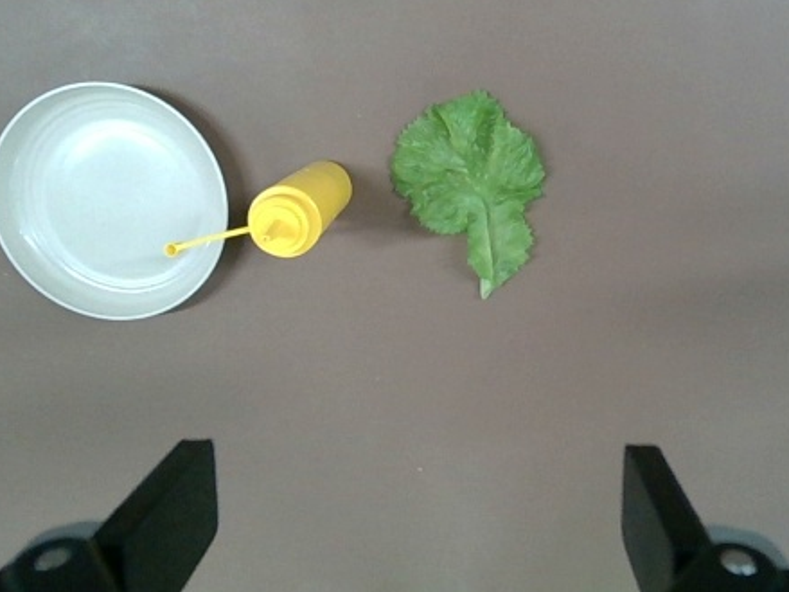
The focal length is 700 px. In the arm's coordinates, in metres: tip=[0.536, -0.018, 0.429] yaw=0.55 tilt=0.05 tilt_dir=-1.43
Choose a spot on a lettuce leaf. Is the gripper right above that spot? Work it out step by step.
Lettuce leaf: pixel (469, 173)
Going straight down, the gripper lands at: (463, 201)
Gap right in the image ≈ 0.006 m
Gap up in the image ≈ 0.022 m
Image right, in the arm's axes = (cos(yaw), sin(yaw)) = (cos(0.55), sin(0.55)) = (0.853, 0.523)
Image up, in the arm's axes = (-sin(yaw), cos(yaw)) = (-0.523, 0.853)
Move = gap right * image right + gap up * image up = 0.006 * (0.853, 0.523) + 0.022 * (-0.523, 0.853) = (-0.006, 0.022) m
Target = tip + move = (0.536, -0.018) + (-0.006, 0.022) = (0.530, 0.004) m
Distance to move = sqrt((-0.006)^2 + 0.022^2) = 0.023 m
Lined up (within 0.02 m)? 0.023 >= 0.02, so no
